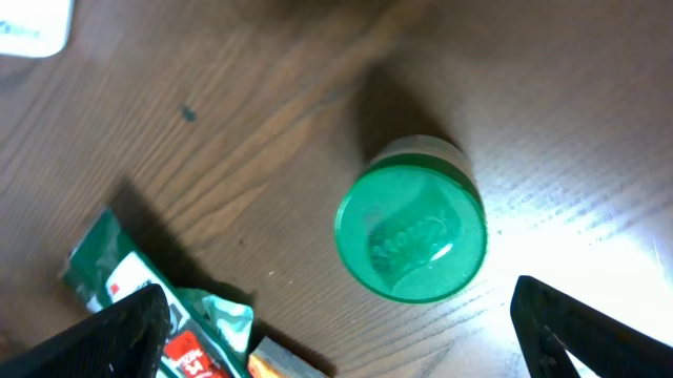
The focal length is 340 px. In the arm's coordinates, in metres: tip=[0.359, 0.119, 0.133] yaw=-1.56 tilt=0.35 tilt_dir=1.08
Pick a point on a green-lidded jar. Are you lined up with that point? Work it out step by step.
Green-lidded jar: at (410, 224)
Where the gripper would land: (376, 232)
Offset right in the image ≈ 0.014 m
Offset up in the image ≈ 0.006 m
Image right, in the arm's axes = (cos(yaw), sin(yaw)) = (cos(-1.56), sin(-1.56)) = (0.011, -1.000)
Image up, in the arm's axes = (-sin(yaw), cos(yaw)) = (1.000, 0.011)
Move = offset right * image right + offset up * image up = 0.014 * (0.011, -1.000) + 0.006 * (1.000, 0.011) = (0.006, -0.014) m
Target = tip + move = (0.359, 0.119) + (0.006, -0.014) = (0.365, 0.105) m
Distance to move = sqrt(0.006^2 + (-0.014)^2) = 0.015 m
Lined up (within 0.02 m)? 0.015 < 0.02, so yes
